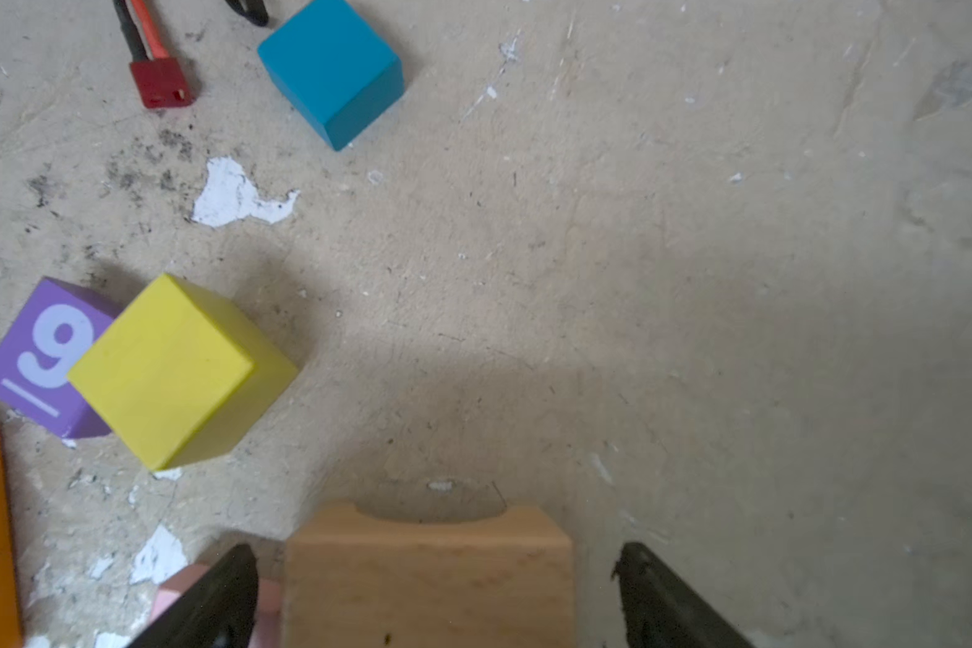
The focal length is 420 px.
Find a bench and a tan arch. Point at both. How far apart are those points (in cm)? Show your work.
Bench: pixel (745, 285), depth: about 12.3 cm
Tan arch: pixel (426, 610), depth: about 7.6 cm
Difference in the image plane: about 11.0 cm
Depth difference = 12.3 - 7.6 = 4.7 cm
Total distance = sqrt(difference in the image plane^2 + depth difference^2) = sqrt(11.0^2 + 4.7^2) = 12.0 cm
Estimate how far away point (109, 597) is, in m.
0.112
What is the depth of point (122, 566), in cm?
11.3
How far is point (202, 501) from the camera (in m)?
0.115
